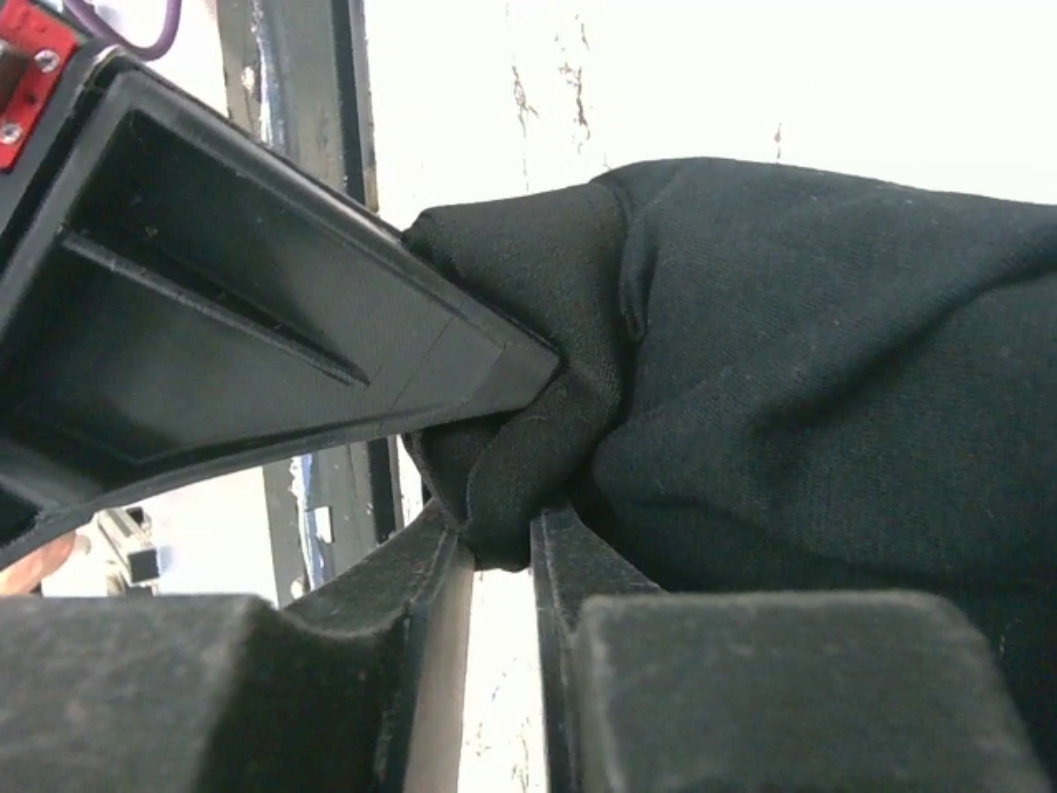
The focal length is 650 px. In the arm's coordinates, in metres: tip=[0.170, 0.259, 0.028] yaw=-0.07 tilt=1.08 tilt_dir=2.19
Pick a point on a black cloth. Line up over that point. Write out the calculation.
Black cloth: at (828, 412)
Going straight down, the gripper lands at: (565, 473)
Gap right in the picture ≈ 0.071 m
Gap up in the picture ≈ 0.023 m
Picture right, in the arm's axes = (cos(yaw), sin(yaw)) = (cos(-0.07), sin(-0.07)) = (0.998, -0.070)
Picture up, in the arm's axes = (-sin(yaw), cos(yaw)) = (0.070, 0.998)
Move = gap right × picture right + gap up × picture up = 0.071 × (0.998, -0.070) + 0.023 × (0.070, 0.998) = (0.072, 0.018) m
New position = tip + move = (0.170, 0.259) + (0.072, 0.018) = (0.242, 0.277) m
Distance to move = √(0.072² + 0.018²) = 0.074 m
Lined up to begin with (within 0.02 m)? 0.074 ≥ 0.02, so no
